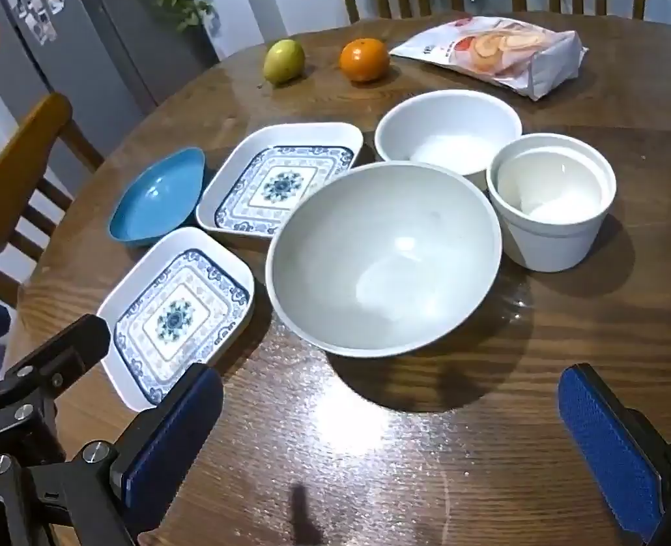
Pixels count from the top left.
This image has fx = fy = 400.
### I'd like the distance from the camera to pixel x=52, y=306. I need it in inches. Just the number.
15.8

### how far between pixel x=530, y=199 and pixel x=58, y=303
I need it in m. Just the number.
0.503

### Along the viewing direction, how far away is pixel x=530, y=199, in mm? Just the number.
257

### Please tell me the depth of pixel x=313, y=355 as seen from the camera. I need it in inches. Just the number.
10.6

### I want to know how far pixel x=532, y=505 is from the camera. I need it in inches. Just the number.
6.8

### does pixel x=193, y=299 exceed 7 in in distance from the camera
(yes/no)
yes

